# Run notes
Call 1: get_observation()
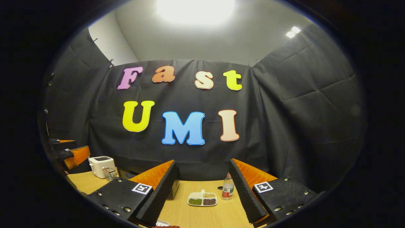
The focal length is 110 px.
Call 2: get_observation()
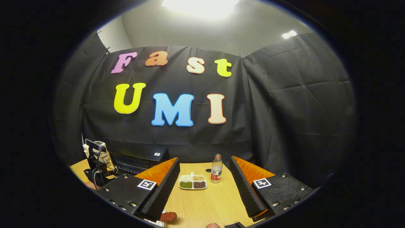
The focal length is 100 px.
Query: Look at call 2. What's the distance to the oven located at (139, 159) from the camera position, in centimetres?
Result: 36.7 cm.
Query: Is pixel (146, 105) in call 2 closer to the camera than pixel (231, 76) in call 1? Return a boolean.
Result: True
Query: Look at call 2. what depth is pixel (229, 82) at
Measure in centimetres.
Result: 94.8 cm.
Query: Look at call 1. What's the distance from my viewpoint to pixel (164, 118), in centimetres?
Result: 82.8 cm.
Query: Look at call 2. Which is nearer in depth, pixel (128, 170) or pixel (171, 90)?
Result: Pixel (128, 170).
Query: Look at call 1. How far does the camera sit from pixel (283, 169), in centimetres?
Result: 52.0 cm.
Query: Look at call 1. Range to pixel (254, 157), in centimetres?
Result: 73.3 cm.
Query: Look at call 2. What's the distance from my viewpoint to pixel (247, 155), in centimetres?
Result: 80.8 cm.
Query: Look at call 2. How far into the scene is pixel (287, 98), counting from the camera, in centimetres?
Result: 55.7 cm.
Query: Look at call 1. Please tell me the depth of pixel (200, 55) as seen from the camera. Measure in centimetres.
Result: 221.4 cm.
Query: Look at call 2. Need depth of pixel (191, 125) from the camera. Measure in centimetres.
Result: 78.8 cm.
